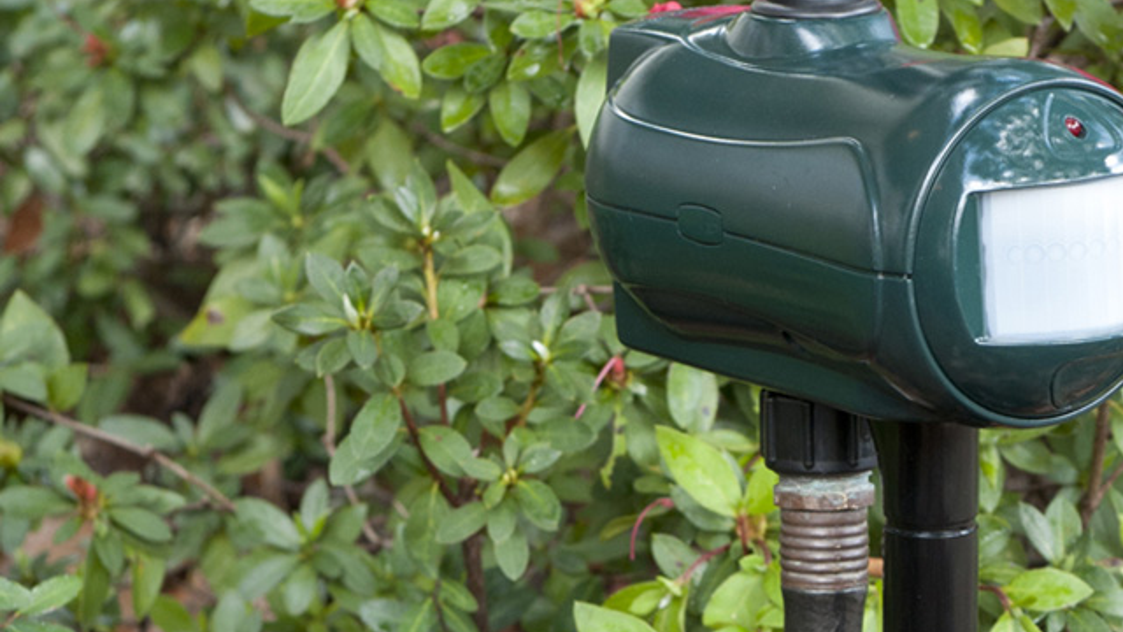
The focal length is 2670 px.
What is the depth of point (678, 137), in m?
0.80
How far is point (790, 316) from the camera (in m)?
0.77
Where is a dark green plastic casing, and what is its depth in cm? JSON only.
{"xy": [851, 211], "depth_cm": 74.9}
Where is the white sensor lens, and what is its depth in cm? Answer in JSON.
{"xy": [1064, 258], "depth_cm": 75.7}
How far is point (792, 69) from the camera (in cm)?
79.4
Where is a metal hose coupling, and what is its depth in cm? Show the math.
Location: (823, 532)
Endpoints: (822, 592), (829, 476)
Span in pixels = √((829 - 822)² + (592 - 476)²) = 116 px
True span ≈ 3.6 cm
Distance from the camera = focal length × true span / span in pixels = 2670 × 3.6 / 116 = 82.9 cm
